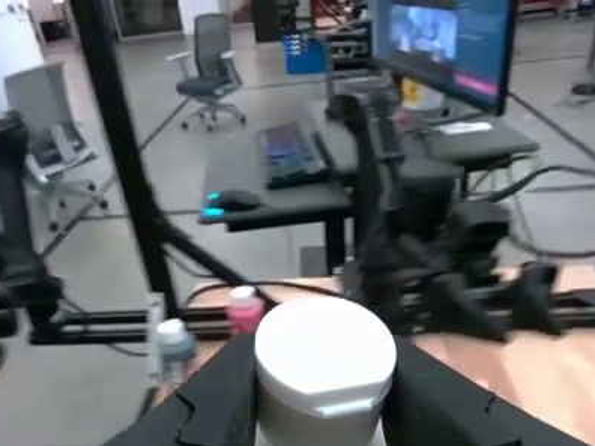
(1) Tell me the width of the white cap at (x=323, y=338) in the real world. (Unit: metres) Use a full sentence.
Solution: The physical width of the white cap at (x=323, y=338) comes out to 0.026 metres.
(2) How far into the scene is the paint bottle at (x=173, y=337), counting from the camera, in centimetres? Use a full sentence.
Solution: Seen from the camera, the paint bottle at (x=173, y=337) lies at a depth of 63.9 centimetres.
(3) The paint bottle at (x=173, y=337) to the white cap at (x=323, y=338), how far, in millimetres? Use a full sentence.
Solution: The straight-line distance between the paint bottle at (x=173, y=337) and the white cap at (x=323, y=338) is 566 millimetres.
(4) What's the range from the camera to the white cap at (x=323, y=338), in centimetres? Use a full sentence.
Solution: The camera sees the white cap at (x=323, y=338) at a depth of 9.5 centimetres.
